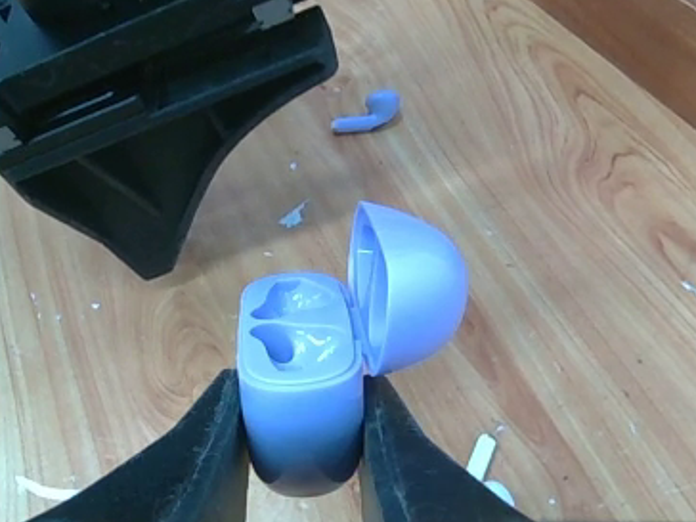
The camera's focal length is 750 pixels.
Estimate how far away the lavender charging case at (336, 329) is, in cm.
12.4
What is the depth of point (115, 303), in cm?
28.9
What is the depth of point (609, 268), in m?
0.293
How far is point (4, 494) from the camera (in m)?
0.249
